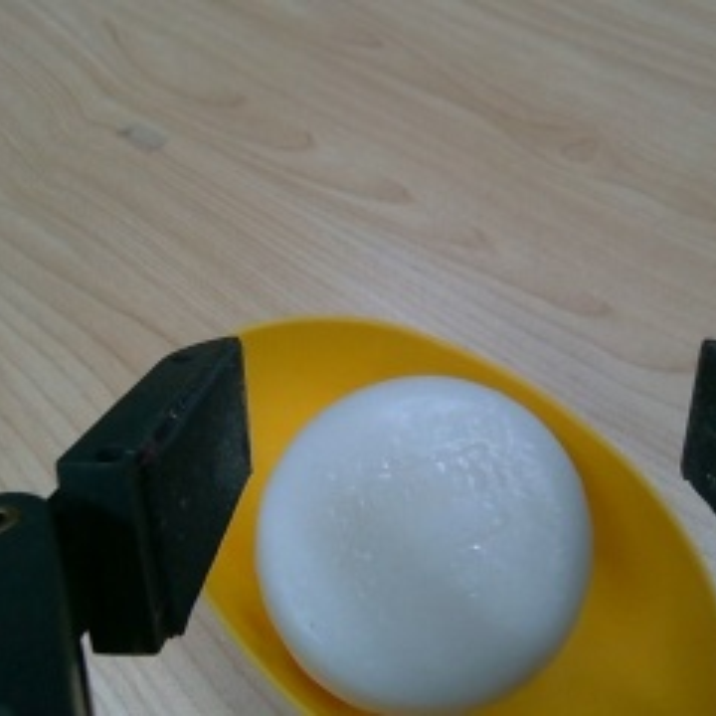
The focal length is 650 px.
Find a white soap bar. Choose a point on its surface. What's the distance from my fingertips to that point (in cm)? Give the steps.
Where the fingertips would meet: pixel (464, 395), depth ≈ 11.2 cm
White soap bar: pixel (425, 523), depth ≈ 11.9 cm
Ahead = object depth − fingertip depth = 11.9 − 11.2 = 0.7 cm
Right of the fingertips ≈ -0.7 cm
Down from the fingertips ≈ 2.4 cm
Straight-line distance = √(ahead² + right² + down²) = √(0.7² + (-0.7)² + 2.4²) = 2.6 cm
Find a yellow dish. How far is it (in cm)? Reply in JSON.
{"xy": [645, 660], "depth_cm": 12.2}
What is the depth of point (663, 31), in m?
0.276
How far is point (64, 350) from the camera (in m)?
0.218
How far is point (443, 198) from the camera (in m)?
0.239
